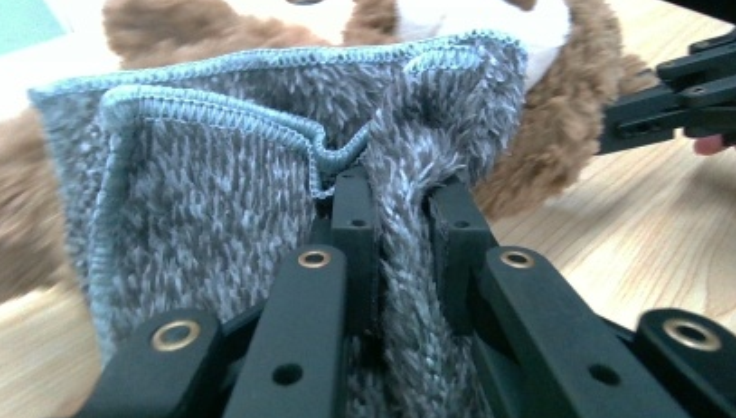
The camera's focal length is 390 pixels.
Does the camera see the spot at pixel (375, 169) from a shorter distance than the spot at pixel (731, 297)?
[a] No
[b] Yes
[b] Yes
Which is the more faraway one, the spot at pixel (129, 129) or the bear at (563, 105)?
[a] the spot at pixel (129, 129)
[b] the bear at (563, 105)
[b] the bear at (563, 105)
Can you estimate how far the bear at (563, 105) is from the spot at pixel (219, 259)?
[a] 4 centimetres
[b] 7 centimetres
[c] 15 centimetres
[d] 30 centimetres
[c] 15 centimetres
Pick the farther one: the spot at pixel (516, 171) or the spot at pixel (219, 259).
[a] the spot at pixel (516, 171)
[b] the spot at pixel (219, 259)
[a] the spot at pixel (516, 171)
